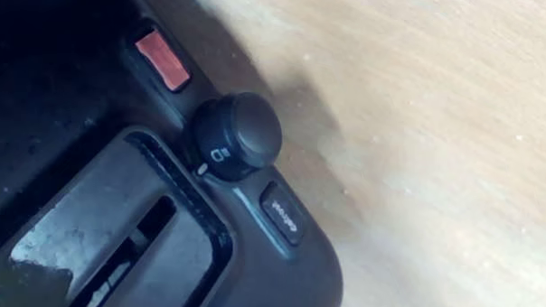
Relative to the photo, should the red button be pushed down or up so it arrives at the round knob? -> Down.
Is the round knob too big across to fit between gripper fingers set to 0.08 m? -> No.
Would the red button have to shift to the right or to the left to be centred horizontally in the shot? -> Right.
